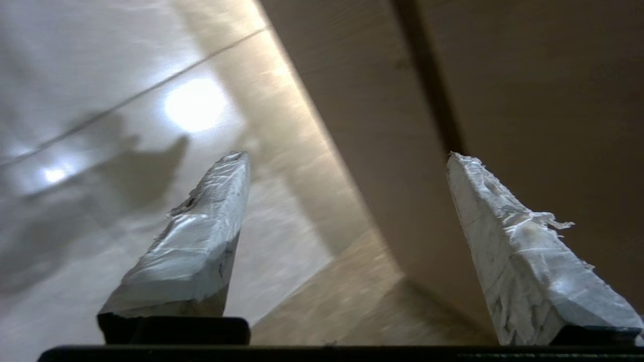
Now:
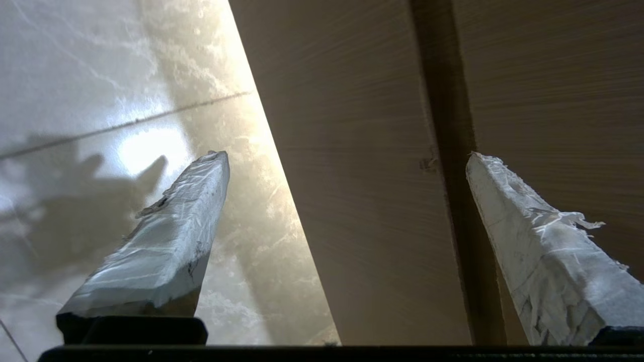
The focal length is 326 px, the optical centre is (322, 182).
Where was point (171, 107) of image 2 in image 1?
[201, 56]
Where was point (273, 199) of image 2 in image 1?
[304, 124]
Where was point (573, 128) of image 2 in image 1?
[485, 13]
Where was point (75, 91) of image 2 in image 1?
[124, 57]
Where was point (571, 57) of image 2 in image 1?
out of view
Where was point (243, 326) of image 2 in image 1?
[298, 233]
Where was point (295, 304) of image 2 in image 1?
[339, 212]
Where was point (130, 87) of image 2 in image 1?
[162, 44]
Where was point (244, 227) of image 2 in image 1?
[283, 152]
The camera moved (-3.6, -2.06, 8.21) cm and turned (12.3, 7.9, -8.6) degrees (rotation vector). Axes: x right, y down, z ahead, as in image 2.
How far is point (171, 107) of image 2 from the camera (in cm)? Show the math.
Same point in image 1: (201, 56)
Lens distortion: small
With the camera's turn undone = (201, 56) rotated by (-12.3, -7.9, 8.6) degrees = (172, 107)
Parallax in x = 172 - 171 = 1 px, too small to triangulate
Estimated depth ~ 56.0 cm
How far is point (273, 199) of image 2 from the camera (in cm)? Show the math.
Same point in image 1: (304, 124)
Lens distortion: small
With the camera's turn undone = (304, 124) rotated by (-12.3, -7.9, 8.6) degrees = (263, 189)
Parallax in x = 263 - 273 = -10 px
Pixels from centre = 263 - 322 = -59 px
Depth = (focal length * move right - pixels from centre * move ahead) / parallax = (326 * (-3.6) - (-59) * 8.21) / (-10) = (-1173.6 - (-484.39)) / (-10) = -689.21 / (-10) = 68.9 cm
